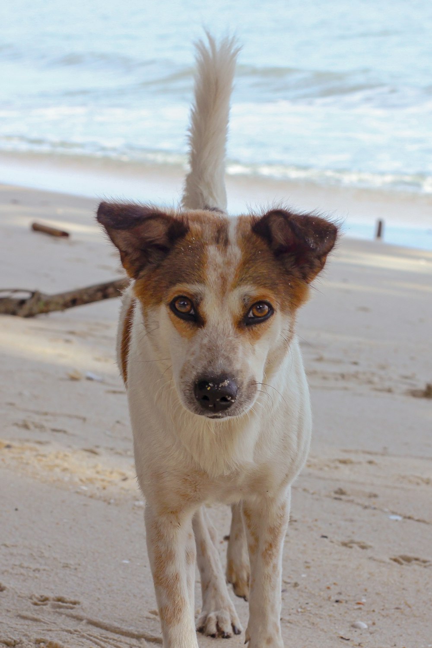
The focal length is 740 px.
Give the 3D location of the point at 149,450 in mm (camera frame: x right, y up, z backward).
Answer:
(-214, -406, -2387)

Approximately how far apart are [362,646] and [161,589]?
2.57 ft

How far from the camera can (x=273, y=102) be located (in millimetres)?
21359

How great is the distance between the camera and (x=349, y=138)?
17.6 m

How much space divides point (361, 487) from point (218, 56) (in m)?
2.17

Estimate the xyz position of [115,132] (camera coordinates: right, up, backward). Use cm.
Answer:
(-261, 499, -1939)

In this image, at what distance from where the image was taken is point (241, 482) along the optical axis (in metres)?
2.39

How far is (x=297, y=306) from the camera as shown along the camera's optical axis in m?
2.42

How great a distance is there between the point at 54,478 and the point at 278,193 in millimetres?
10184

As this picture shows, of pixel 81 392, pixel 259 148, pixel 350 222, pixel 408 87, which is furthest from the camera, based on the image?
pixel 408 87

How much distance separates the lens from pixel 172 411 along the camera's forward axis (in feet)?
7.80

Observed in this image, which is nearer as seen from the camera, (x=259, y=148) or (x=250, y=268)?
(x=250, y=268)

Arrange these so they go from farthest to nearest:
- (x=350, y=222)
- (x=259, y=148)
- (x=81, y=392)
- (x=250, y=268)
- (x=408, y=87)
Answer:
(x=408, y=87) → (x=259, y=148) → (x=350, y=222) → (x=81, y=392) → (x=250, y=268)

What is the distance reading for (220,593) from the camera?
9.45 feet

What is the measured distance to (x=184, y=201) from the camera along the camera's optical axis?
3459mm

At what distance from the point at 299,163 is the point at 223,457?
13876 mm

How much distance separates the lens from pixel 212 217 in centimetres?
249

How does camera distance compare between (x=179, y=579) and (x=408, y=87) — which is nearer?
(x=179, y=579)

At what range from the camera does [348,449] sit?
412 cm

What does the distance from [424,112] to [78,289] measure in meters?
16.0

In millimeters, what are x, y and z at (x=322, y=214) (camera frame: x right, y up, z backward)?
(343, 350, -2393)

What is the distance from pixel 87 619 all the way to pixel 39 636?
196mm

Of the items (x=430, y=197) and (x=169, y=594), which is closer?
(x=169, y=594)
